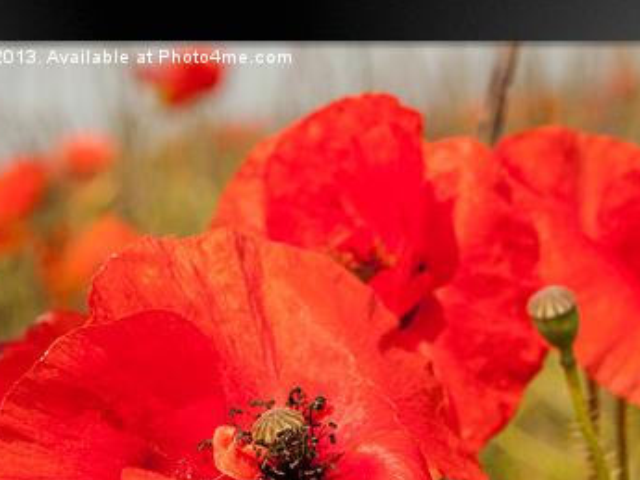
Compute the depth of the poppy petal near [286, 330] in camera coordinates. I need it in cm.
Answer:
The estimated depth of the poppy petal near [286, 330] from the camera is 29.1 cm.
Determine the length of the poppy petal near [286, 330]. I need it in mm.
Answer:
In the real world, the longest dimension of the poppy petal near [286, 330] is about 61 mm.
